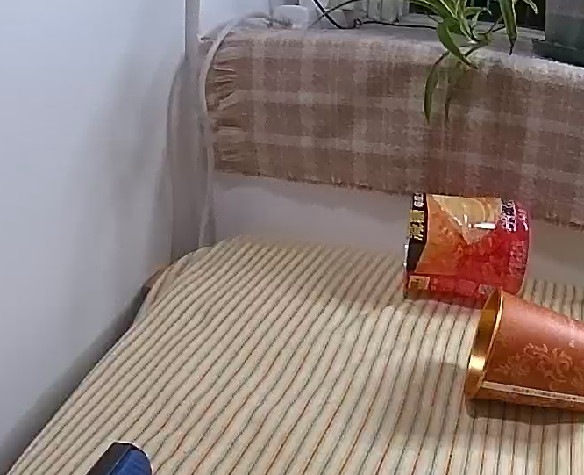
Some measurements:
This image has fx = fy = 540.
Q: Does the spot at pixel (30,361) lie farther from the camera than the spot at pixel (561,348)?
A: yes
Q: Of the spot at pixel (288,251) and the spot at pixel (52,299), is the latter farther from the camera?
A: no
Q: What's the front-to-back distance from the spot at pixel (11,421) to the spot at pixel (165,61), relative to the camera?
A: 5.2 in
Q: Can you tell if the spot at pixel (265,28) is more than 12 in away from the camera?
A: yes
